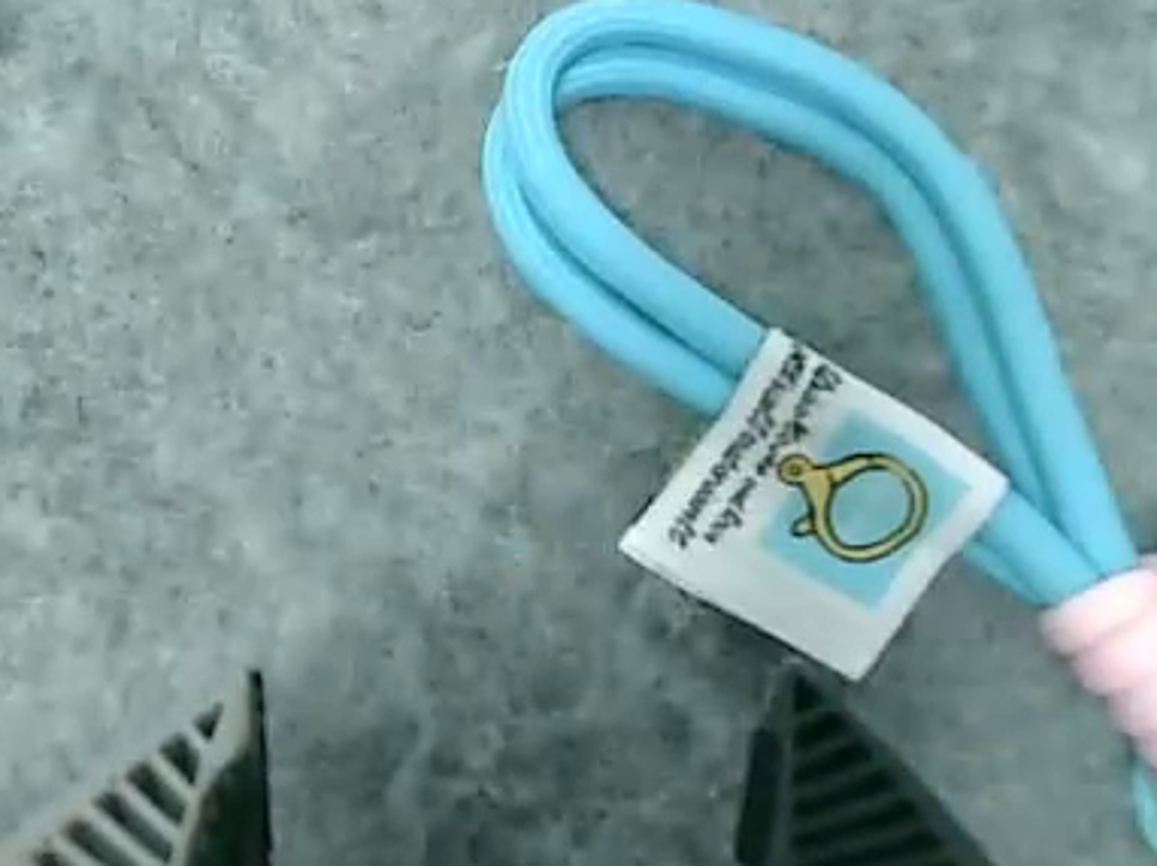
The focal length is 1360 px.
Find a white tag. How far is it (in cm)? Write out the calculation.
Location: (816, 510)
Endpoints: (740, 617), (896, 400)
Apparent size = √((896 − 740)² + (617 − 400)²) = 267 px
Real size ≈ 2.6 cm
Distance = focal length × real size ÷ apparent size = 1360 × 2.6 ÷ 267 = 13.2 cm
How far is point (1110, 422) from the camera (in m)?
0.15
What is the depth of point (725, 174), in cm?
15.3
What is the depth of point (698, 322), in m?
0.14
